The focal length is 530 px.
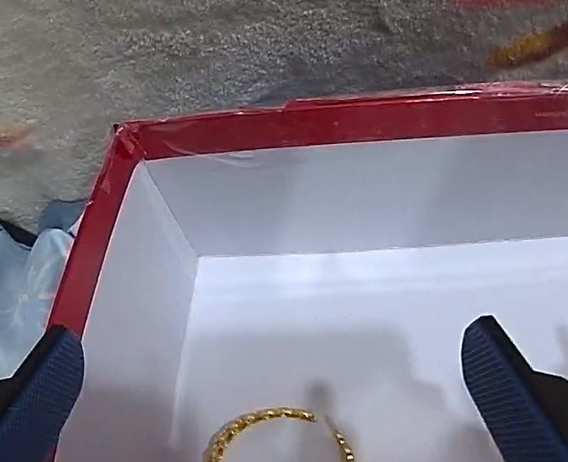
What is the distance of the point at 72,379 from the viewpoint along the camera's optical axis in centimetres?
10.7

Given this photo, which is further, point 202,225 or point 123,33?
point 202,225

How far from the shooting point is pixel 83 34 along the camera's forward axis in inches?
7.68

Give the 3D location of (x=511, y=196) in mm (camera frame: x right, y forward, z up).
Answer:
(90, 196, 12)

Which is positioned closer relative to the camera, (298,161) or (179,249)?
(298,161)

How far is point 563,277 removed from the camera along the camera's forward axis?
211mm

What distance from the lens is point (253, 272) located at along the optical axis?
24.3 centimetres

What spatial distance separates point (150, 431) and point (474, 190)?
155 millimetres

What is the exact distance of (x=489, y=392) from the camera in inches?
3.94

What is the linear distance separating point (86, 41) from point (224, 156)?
0.260 ft

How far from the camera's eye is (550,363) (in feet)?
0.63

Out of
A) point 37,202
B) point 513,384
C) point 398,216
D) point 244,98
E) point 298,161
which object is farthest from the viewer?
point 37,202

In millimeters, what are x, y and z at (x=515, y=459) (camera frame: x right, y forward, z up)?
(43, 86, -43)

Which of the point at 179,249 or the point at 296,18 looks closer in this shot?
the point at 296,18

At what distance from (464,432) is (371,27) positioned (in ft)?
0.53

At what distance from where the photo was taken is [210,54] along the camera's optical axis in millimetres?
211

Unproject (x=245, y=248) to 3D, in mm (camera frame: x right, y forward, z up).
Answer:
(-17, 237, -8)

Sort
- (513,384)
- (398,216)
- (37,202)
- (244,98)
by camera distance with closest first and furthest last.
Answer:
(513,384) < (398,216) < (244,98) < (37,202)

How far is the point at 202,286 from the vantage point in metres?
0.24

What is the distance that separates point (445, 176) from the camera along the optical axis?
189 millimetres

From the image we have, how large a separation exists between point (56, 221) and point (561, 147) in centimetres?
25.5

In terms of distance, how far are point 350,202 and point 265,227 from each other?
0.04 meters

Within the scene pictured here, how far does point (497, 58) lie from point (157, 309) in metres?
0.17
